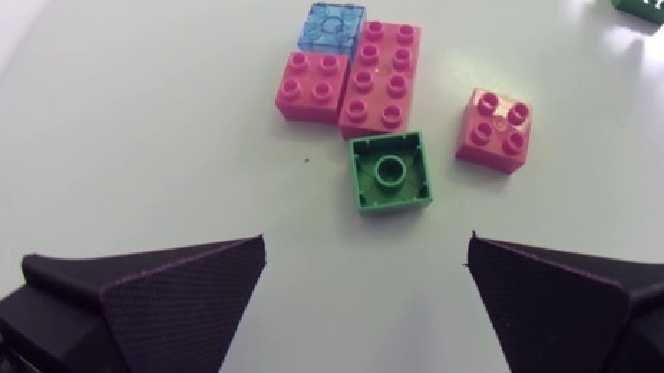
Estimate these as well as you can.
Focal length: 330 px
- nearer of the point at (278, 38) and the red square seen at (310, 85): red square seen at (310, 85)
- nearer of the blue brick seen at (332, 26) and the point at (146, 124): blue brick seen at (332, 26)
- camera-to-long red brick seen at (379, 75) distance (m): 0.148
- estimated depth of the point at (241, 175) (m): 0.169
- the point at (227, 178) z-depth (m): 0.170
